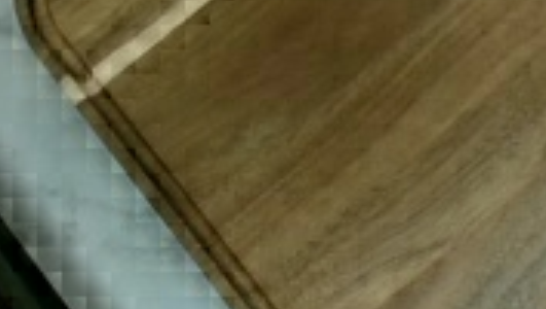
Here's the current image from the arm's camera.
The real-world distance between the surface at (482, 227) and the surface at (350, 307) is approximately 6.8 cm.
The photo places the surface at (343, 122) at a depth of 42.7 cm.
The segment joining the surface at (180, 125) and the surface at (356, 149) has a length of 8.2 cm.
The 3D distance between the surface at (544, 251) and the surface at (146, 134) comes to 18.7 cm.
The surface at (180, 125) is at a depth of 44.3 cm.
